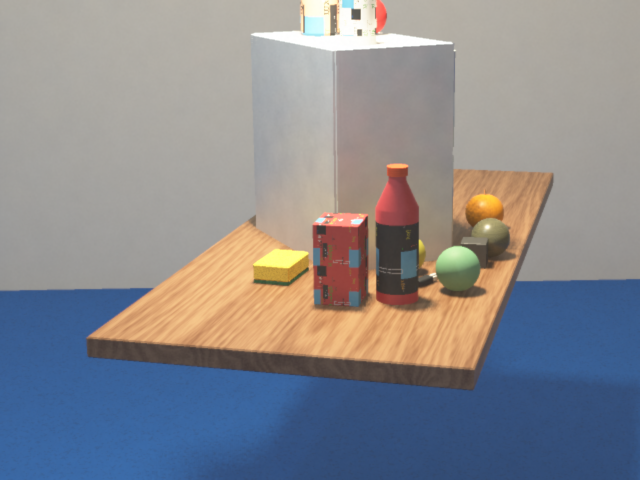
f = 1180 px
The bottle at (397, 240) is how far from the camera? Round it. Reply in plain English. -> Looks like 1.7 meters.
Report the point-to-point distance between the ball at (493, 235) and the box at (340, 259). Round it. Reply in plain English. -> I get 0.3 meters.
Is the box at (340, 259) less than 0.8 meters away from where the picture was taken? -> no
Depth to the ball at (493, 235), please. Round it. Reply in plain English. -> Roughly 1.9 meters.
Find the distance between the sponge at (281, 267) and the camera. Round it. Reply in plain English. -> Estimated at 1.8 meters.
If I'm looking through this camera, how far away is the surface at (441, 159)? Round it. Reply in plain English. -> Somewhere near 1.9 meters.
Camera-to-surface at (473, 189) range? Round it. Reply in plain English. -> Its depth is about 2.4 meters.
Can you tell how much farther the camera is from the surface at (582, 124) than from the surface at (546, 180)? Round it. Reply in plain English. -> Roughly 1.8 meters.
